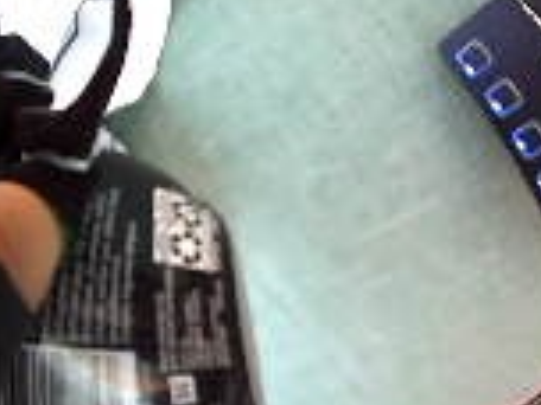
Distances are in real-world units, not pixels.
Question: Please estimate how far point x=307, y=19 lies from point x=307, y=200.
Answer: ~0.086 m

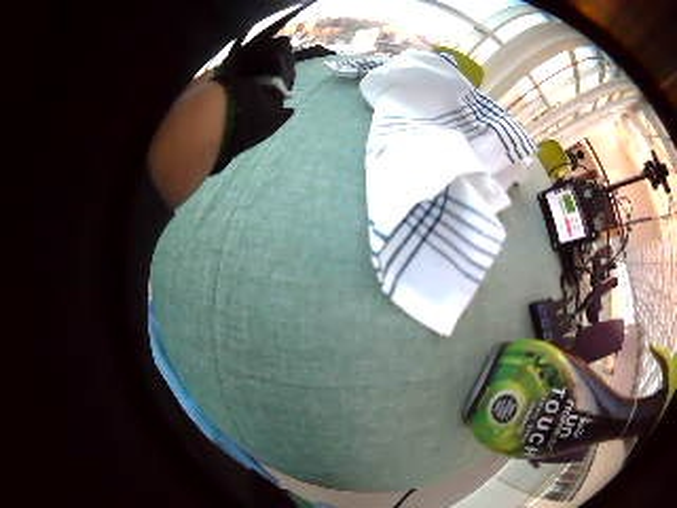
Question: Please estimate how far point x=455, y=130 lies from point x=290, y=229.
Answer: ~0.220 m

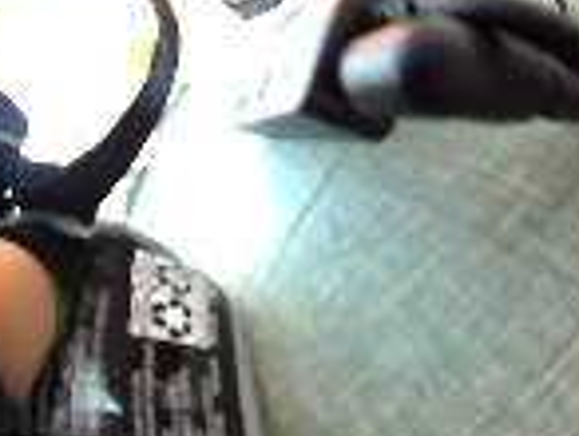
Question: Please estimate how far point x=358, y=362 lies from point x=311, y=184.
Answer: ~0.054 m

